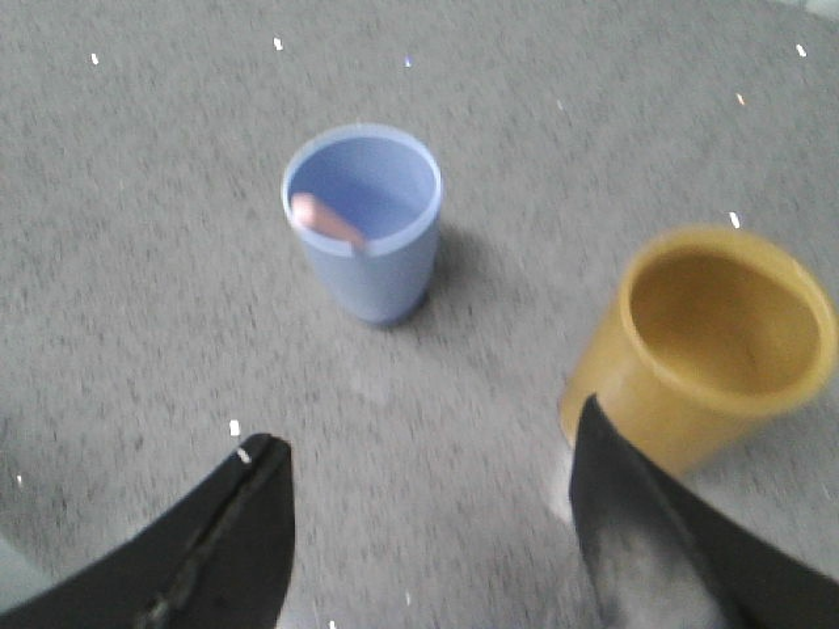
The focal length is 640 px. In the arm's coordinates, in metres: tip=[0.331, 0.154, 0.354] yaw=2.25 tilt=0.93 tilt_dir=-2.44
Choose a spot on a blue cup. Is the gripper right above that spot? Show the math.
Blue cup: at (374, 173)
Spot straight below the gripper: (445, 626)
Error right in the picture ~ -0.031 m
Error up in the picture ~ 0.213 m
Picture right, in the arm's axes = (cos(yaw), sin(yaw)) = (cos(2.25), sin(2.25)) = (-0.628, 0.778)
Picture up, in the arm's axes = (-sin(yaw), cos(yaw)) = (-0.778, -0.628)
Move = error right * picture right + error up * picture up = -0.031 * (-0.628, 0.778) + 0.213 * (-0.778, -0.628) = (-0.146, -0.158) m
New position = tip + move = (0.331, 0.154) + (-0.146, -0.158) = (0.185, -0.004) m
Distance to move = sqrt((-0.146)**2 + (-0.158)**2) = 0.215 m
Lined up (within 0.02 m)? 0.215 >= 0.02, so no
